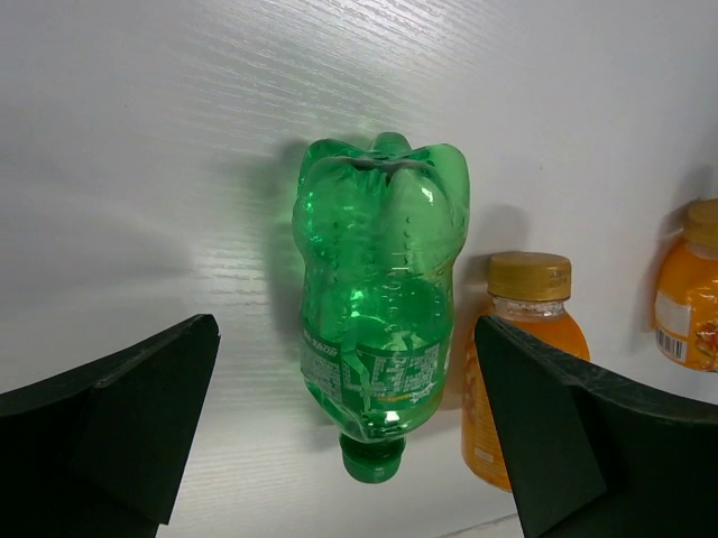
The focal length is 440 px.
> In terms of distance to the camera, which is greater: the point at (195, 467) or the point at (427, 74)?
The point at (195, 467).
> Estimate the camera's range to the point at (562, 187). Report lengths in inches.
9.3 inches.
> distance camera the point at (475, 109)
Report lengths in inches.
7.5 inches.
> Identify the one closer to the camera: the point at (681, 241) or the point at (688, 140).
The point at (688, 140).
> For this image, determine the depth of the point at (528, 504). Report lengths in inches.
4.2 inches.
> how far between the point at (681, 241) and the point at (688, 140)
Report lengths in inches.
3.0 inches.
